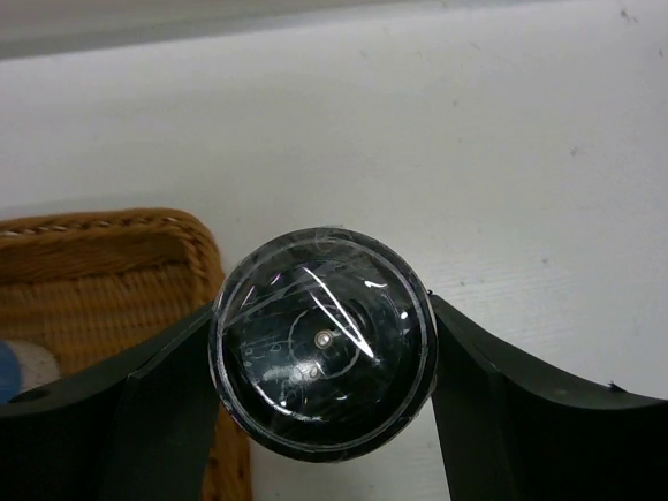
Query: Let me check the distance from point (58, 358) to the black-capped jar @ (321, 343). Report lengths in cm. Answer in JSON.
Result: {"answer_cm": 24.6}
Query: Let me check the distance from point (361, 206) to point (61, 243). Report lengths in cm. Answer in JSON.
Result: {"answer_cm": 19.1}
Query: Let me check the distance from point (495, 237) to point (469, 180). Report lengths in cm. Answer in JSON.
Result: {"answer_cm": 4.7}
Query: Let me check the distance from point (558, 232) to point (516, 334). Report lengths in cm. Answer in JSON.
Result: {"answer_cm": 8.1}
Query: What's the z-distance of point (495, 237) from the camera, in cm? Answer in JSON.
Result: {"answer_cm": 31.8}
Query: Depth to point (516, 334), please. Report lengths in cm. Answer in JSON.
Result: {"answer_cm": 30.0}
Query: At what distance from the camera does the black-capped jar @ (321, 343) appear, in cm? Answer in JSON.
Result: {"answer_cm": 12.5}
